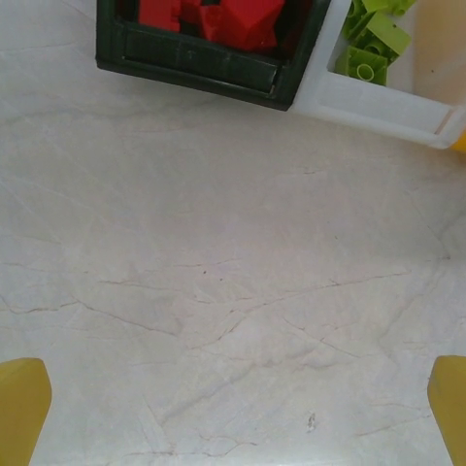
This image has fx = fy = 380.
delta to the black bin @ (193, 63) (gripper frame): left: 1.0 in, up: 2.5 in, forward: 6.9 in
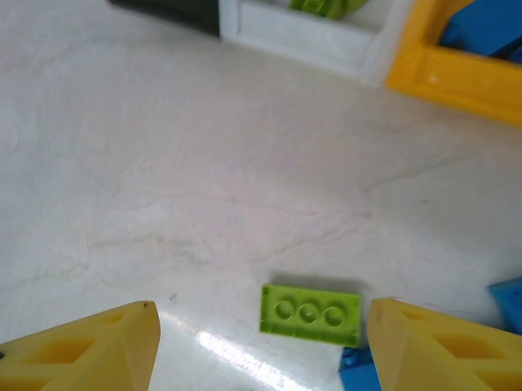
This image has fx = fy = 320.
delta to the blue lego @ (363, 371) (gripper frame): right: 2.2 in, down: 3.5 in, forward: 1.8 in
